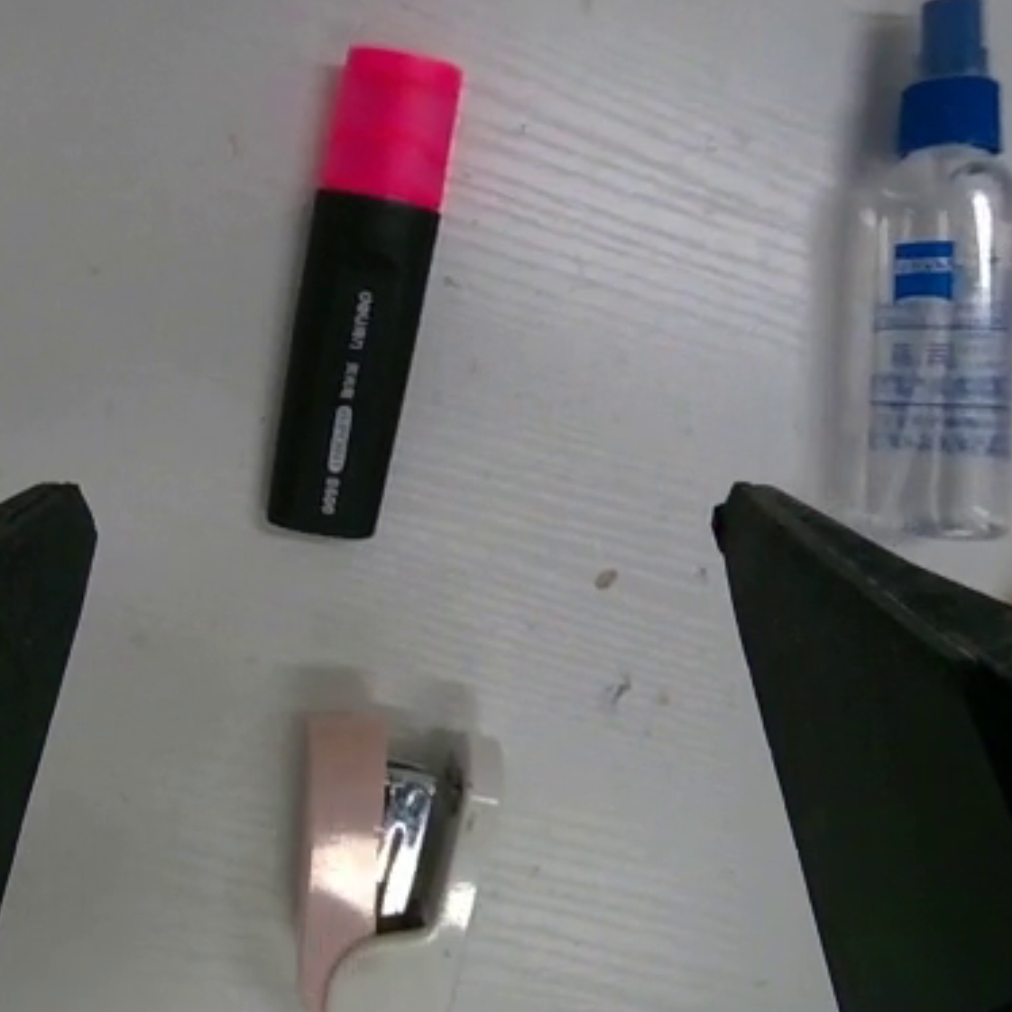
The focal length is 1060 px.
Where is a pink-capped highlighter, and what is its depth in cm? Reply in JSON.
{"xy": [393, 128], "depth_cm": 22.4}
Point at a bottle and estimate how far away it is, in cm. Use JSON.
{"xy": [945, 209], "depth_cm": 23.9}
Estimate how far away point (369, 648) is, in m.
0.239
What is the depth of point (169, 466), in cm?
23.0
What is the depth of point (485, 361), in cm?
24.4
